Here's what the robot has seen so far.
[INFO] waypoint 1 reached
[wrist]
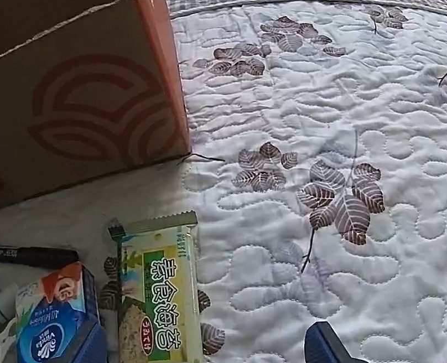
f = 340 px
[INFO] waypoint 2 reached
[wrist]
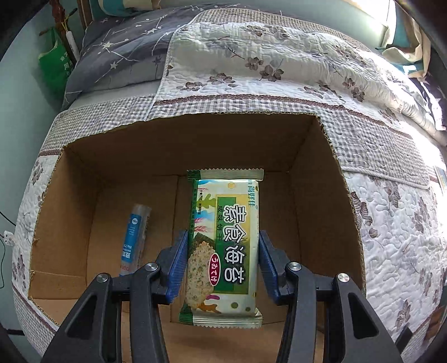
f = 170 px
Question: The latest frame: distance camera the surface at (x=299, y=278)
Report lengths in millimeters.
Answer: Along the camera's viewing axis, the surface at (x=299, y=278) is 69 mm out.

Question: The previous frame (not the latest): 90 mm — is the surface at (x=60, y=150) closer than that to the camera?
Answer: no

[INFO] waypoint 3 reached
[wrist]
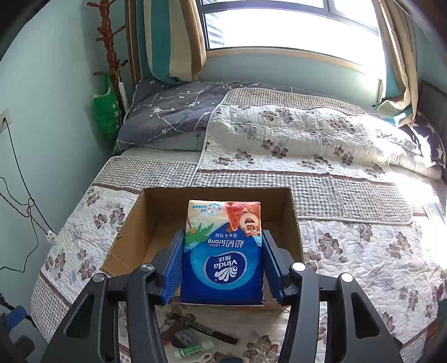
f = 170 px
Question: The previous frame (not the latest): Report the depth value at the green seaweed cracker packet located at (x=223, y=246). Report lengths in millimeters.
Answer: The range from the camera to the green seaweed cracker packet located at (x=223, y=246) is 104 mm.

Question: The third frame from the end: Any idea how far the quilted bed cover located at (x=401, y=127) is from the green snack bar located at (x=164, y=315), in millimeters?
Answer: The distance of the quilted bed cover located at (x=401, y=127) from the green snack bar located at (x=164, y=315) is about 220 mm.

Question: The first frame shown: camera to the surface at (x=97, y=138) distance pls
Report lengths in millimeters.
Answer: The distance from the camera to the surface at (x=97, y=138) is 212 mm.

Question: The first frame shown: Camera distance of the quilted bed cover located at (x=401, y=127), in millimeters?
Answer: The quilted bed cover located at (x=401, y=127) is at a depth of 241 mm.

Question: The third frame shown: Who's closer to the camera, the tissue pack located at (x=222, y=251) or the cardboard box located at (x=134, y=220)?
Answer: Looking at the tissue pack located at (x=222, y=251) and the cardboard box located at (x=134, y=220), the camera sits closer to the tissue pack.

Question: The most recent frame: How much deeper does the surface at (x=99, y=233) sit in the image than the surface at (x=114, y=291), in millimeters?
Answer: How much farther the surface at (x=99, y=233) is than the surface at (x=114, y=291) from the camera: 355 mm.

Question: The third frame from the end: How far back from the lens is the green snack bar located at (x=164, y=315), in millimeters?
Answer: The green snack bar located at (x=164, y=315) has a depth from the camera of 173 mm.

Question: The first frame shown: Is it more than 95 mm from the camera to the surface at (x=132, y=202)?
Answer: yes

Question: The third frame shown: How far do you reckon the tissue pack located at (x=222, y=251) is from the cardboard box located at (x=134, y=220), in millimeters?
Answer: The tissue pack located at (x=222, y=251) and the cardboard box located at (x=134, y=220) sit about 296 mm from each other.

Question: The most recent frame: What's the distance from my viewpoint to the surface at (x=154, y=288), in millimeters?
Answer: The surface at (x=154, y=288) appears at a camera distance of 65 mm.

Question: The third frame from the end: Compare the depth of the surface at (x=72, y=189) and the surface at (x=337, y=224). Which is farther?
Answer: Comparing the surface at (x=337, y=224) and the surface at (x=72, y=189), the more distant object is the surface at (x=72, y=189).

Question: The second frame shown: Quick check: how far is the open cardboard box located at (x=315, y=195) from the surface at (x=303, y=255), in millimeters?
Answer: Straight-line distance, the open cardboard box located at (x=315, y=195) to the surface at (x=303, y=255): 77 mm.

